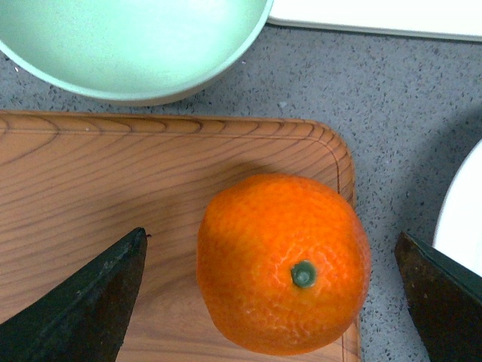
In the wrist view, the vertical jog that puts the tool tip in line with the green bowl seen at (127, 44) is 0.05 m up.
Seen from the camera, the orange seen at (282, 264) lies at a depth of 0.10 m.
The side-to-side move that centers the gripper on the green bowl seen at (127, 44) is 0.08 m to the left.
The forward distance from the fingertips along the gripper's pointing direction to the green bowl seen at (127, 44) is 0.11 m.
